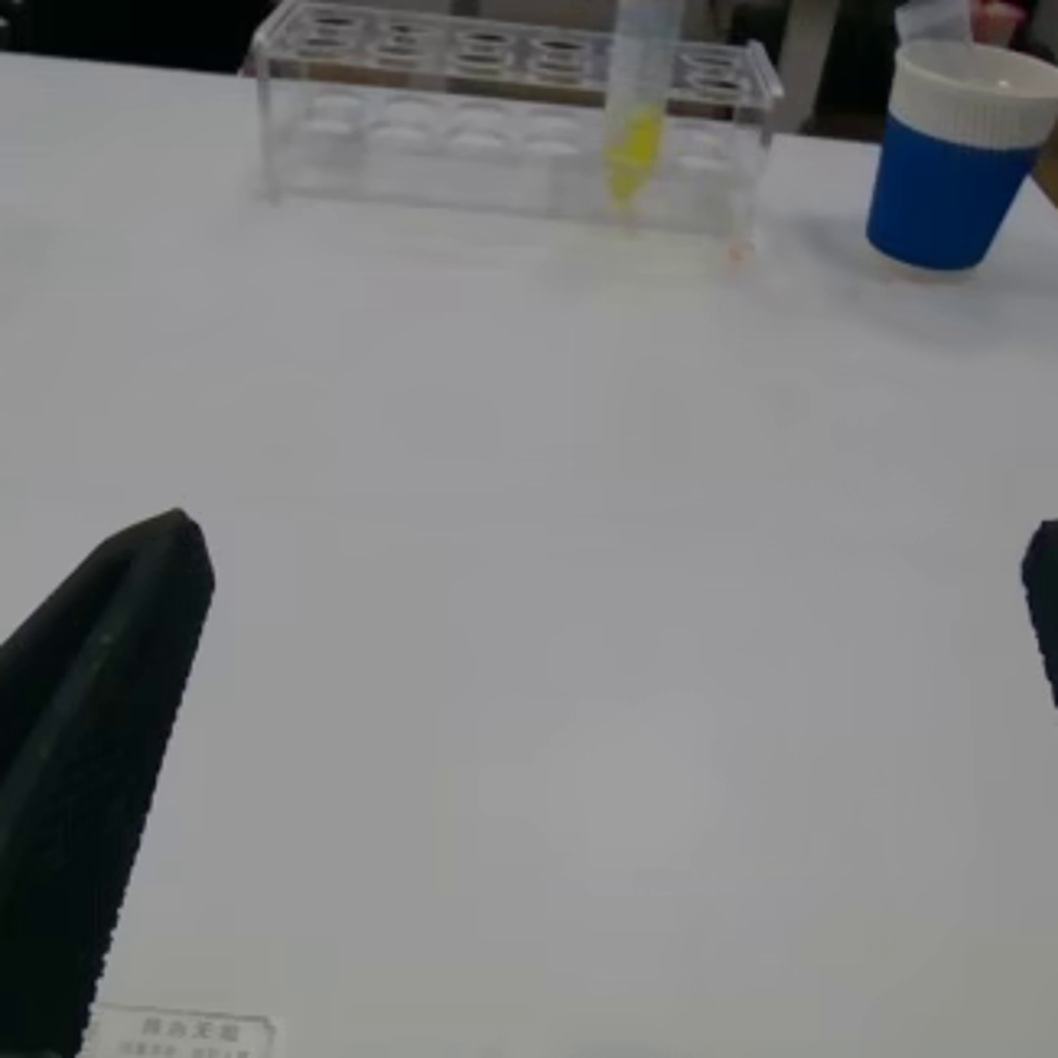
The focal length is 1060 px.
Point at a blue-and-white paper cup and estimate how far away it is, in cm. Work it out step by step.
Position in the image: (978, 102)
Edge pixels: (885, 145), (1029, 169)
Size in pixels = √((1029 - 885)² + (169 - 145)²) = 146 px
Actual size ≈ 6.4 cm
Distance from the camera = focal length · actual size / size in pixels = 1060 · 6.4 / 146 = 46.5 cm
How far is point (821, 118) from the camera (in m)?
2.919
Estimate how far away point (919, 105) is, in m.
0.460
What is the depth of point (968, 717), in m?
0.307
